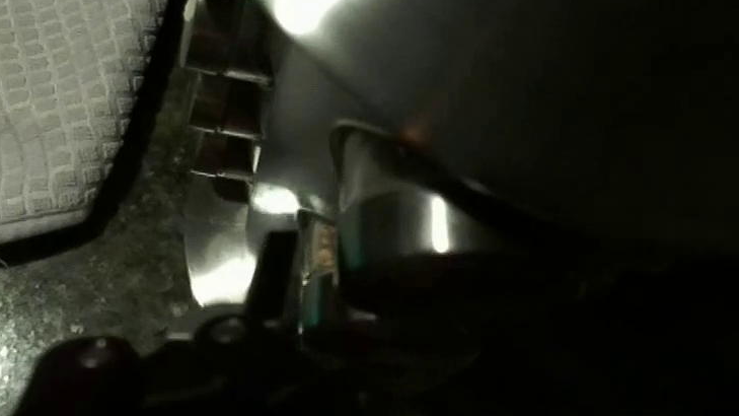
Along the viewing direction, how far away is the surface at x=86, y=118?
about 0.401 m
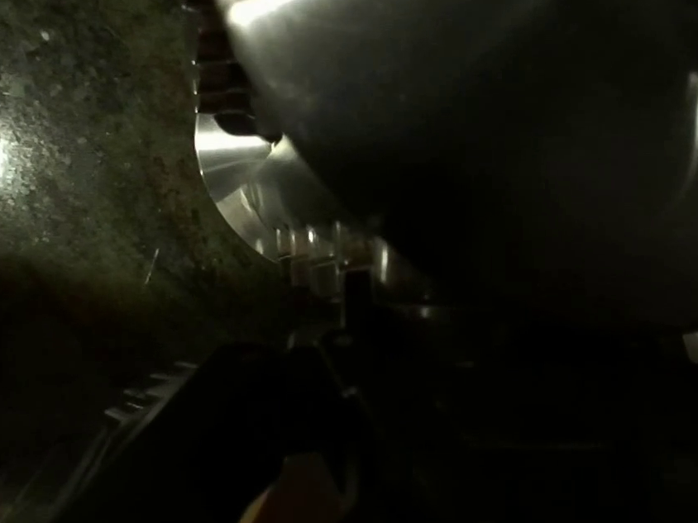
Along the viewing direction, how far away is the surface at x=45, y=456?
about 0.407 m
